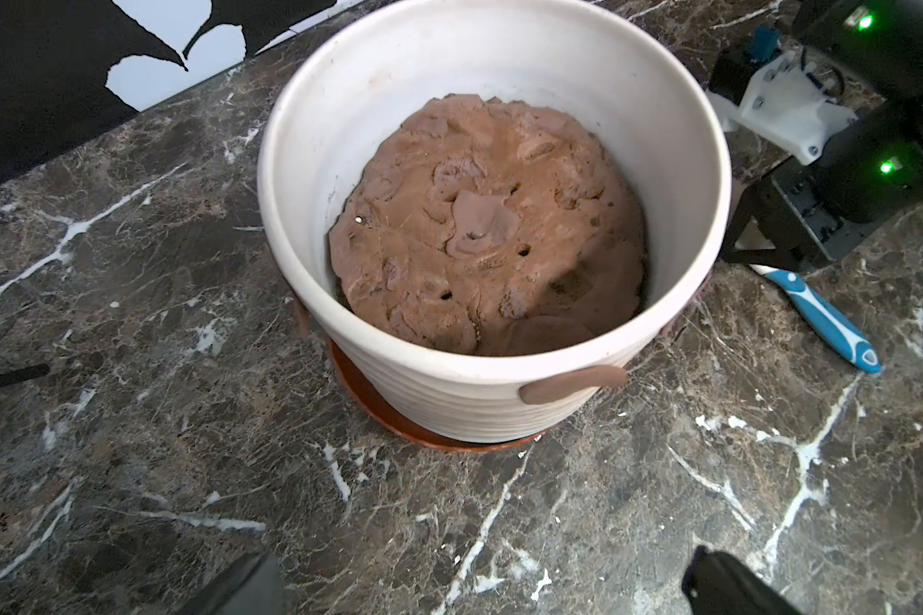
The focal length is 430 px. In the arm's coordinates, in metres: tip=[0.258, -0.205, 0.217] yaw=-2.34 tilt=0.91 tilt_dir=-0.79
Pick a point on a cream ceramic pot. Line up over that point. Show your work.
Cream ceramic pot: at (477, 394)
Where the gripper would land: (478, 554)
Error right in the picture ≈ -0.001 m
Error up in the picture ≈ 0.051 m
Picture right, in the arm's axes = (cos(yaw), sin(yaw)) = (cos(-2.34), sin(-2.34)) = (-0.696, -0.718)
Picture up, in the arm's axes = (-sin(yaw), cos(yaw)) = (0.718, -0.696)
Move = error right × picture right + error up × picture up = -0.001 × (-0.696, -0.718) + 0.051 × (0.718, -0.696) = (0.037, -0.035) m
Target = tip + move = (0.258, -0.205) + (0.037, -0.035) = (0.295, -0.240) m
Distance to move = √(0.037² + (-0.035)²) = 0.051 m
Lined up to begin with (within 0.02 m)? 0.051 ≥ 0.02, so no
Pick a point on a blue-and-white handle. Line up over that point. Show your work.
Blue-and-white handle: at (823, 317)
Where the gripper would land: (478, 554)
Error right in the picture ≈ 0.268 m
Error up in the picture ≈ 0.151 m
Picture right, in the arm's axes = (cos(yaw), sin(yaw)) = (cos(-2.34), sin(-2.34)) = (-0.696, -0.718)
Picture up, in the arm's axes = (-sin(yaw), cos(yaw)) = (0.718, -0.696)
Move = error right × picture right + error up × picture up = 0.268 × (-0.696, -0.718) + 0.151 × (0.718, -0.696) = (-0.078, -0.298) m
Target = tip + move = (0.258, -0.205) + (-0.078, -0.298) = (0.180, -0.503) m
Distance to move = √((-0.078)² + (-0.298)²) = 0.308 m
Lined up to begin with (within 0.02 m)? 0.308 ≥ 0.02, so no
